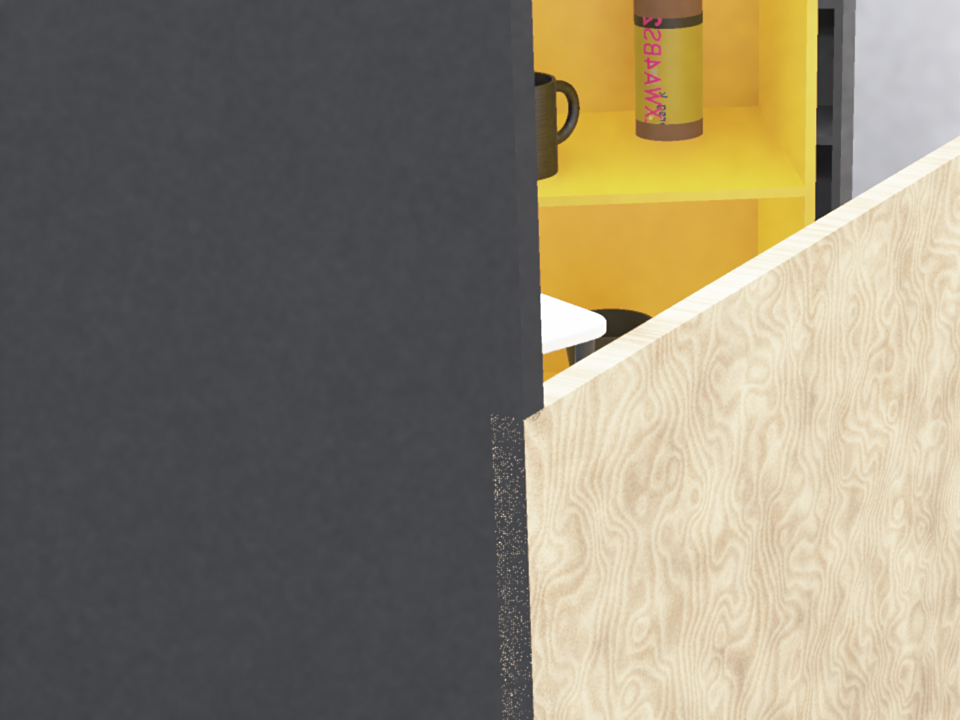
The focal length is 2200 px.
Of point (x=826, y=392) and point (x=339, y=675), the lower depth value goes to point (x=339, y=675).
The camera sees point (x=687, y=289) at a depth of 2.06 meters.
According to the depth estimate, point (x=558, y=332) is 1.42 meters from the camera.
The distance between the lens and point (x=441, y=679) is 1.21 meters.
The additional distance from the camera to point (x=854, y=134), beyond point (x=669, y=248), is 2.41 meters.
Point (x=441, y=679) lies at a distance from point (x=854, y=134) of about 3.40 meters.
